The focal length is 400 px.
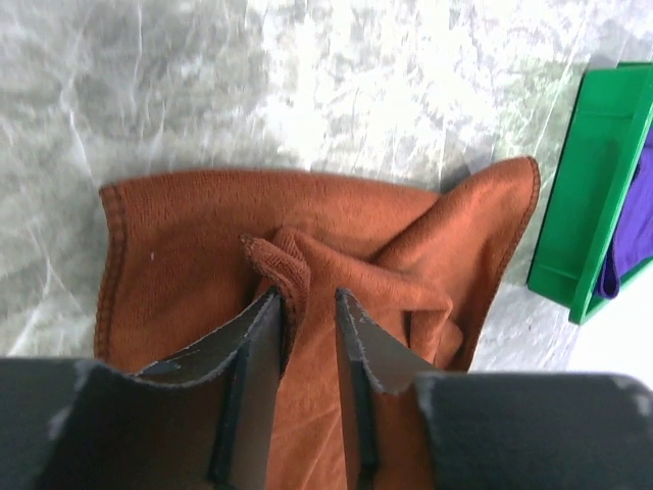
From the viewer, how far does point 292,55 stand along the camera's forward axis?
163 millimetres

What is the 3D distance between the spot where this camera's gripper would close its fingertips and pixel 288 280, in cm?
1.1

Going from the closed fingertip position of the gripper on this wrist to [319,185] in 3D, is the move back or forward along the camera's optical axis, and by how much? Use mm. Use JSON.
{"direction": "forward", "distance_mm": 34}

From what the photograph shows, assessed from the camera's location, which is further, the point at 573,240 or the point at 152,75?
the point at 573,240

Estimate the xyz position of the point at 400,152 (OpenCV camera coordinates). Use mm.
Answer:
(43, -54, 226)

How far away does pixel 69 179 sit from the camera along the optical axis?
12.6 cm

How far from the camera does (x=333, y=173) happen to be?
0.650 ft

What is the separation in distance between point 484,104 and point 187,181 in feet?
0.692

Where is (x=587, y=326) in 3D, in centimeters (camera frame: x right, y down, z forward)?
(46.1, 13.8, 69.5)

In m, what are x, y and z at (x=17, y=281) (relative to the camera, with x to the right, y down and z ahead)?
(-0.098, 0.011, 0.126)

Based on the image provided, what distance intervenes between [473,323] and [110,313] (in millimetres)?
262

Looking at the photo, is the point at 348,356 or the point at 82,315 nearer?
the point at 348,356

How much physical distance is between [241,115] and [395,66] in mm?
92

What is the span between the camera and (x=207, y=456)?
63 millimetres

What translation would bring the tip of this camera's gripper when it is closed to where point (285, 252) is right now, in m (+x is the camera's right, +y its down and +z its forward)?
(-0.011, -0.016, 0.017)

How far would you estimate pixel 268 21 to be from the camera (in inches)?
5.99

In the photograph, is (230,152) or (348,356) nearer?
(348,356)

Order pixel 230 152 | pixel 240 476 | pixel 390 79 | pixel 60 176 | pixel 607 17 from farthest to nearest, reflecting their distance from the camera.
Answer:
1. pixel 607 17
2. pixel 390 79
3. pixel 230 152
4. pixel 60 176
5. pixel 240 476

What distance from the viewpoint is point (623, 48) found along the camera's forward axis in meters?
0.400

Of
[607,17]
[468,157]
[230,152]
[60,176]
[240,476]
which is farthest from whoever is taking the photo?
[607,17]

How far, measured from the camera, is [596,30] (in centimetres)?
34.4

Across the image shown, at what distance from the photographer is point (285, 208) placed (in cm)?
17.5

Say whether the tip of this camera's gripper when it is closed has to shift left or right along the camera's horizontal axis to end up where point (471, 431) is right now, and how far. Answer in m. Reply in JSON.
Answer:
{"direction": "right", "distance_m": 0.017}

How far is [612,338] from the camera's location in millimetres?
673

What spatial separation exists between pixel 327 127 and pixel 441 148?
97 mm

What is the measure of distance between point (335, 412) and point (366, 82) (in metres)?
0.190

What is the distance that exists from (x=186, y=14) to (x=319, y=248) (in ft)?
0.342
